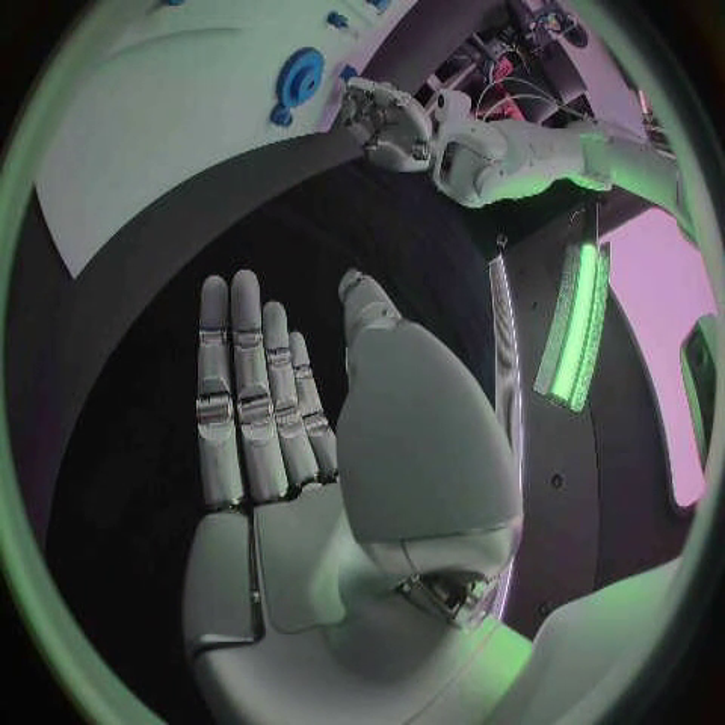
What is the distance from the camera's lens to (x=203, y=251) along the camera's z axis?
0.758ft

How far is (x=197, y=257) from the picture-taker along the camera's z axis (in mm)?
224
